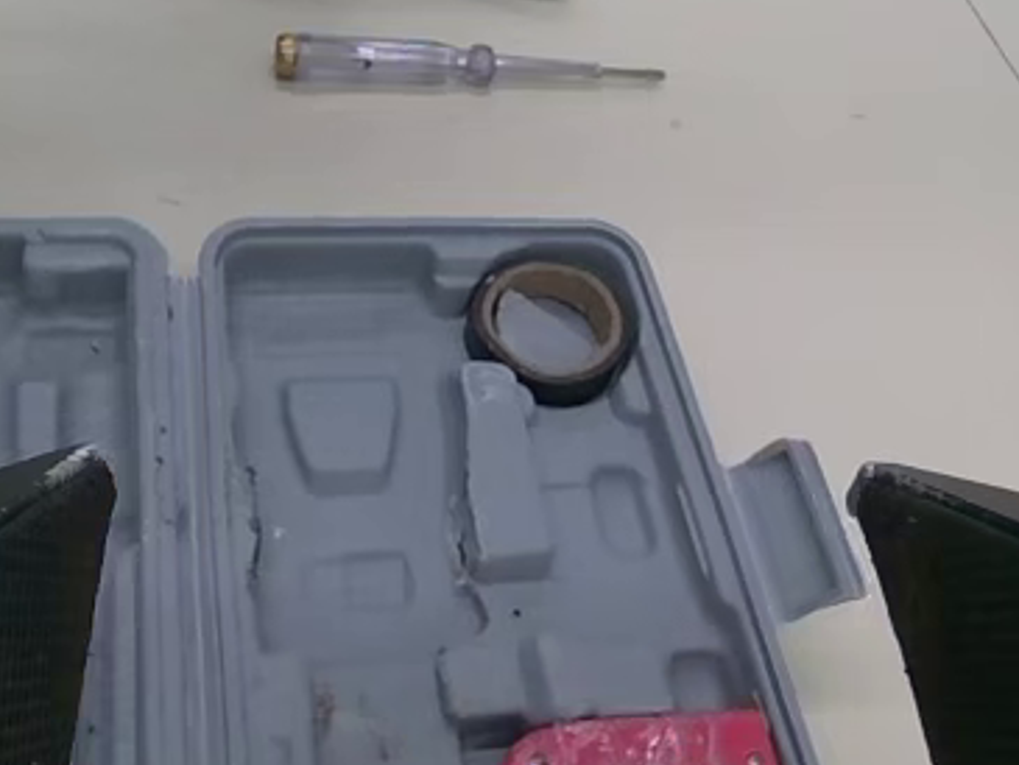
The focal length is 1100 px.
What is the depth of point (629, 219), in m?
0.325
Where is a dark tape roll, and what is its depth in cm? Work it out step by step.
Pixel: (554, 280)
Endpoints: (480, 279), (619, 373)
Span in pixels = sqrt((619 - 480)^2 + (373 - 279)^2) = 168 px
True span: about 4.3 cm
Distance = focal length * true span / span in pixels = 1100 * 4.3 / 168 = 28.2 cm
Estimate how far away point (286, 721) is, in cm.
21.7
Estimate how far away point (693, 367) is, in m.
0.298
